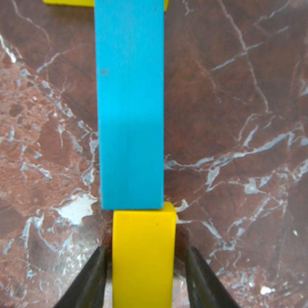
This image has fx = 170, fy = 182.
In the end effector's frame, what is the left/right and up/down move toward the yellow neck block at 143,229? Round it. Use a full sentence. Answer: Lining up the fingers on the yellow neck block at 143,229 means moving them 0 cm to the left and 2 cm up.
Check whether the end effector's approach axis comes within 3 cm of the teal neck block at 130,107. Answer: no
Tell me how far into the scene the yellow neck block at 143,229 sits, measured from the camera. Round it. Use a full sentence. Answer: The yellow neck block at 143,229 has a depth from the camera of 8 cm.
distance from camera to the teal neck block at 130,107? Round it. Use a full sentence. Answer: Seen from the camera, the teal neck block at 130,107 lies at a depth of 8 cm.
